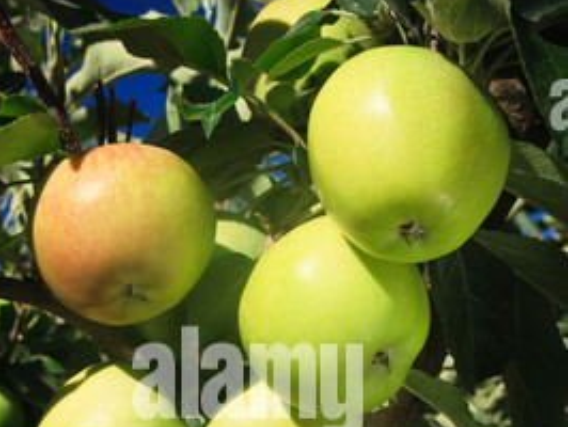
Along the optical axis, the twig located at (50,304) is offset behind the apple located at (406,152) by 7.9 centimetres.
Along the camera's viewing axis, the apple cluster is 48.0 centimetres out.
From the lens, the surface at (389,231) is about 45.4 centimetres away.
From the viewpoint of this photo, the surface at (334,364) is 47.6 centimetres away.
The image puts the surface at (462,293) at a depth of 52.4 centimetres.
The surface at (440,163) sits 44.7 centimetres from the camera.
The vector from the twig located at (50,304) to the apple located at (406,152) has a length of 15.9 centimetres.
